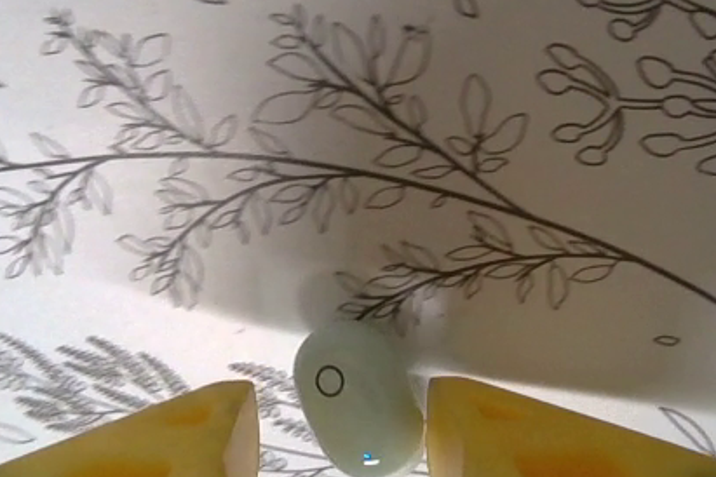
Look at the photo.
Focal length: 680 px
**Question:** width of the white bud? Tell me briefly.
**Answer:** Maybe 1.7 cm.

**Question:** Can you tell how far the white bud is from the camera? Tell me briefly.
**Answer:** Maybe 9.5 cm.

